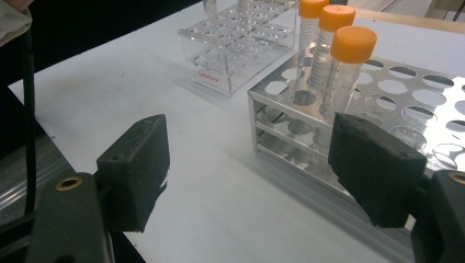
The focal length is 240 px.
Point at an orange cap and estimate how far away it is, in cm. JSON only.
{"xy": [354, 41], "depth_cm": 11.8}
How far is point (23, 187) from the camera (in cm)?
112.7
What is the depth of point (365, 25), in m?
0.409
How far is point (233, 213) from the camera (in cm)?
19.8
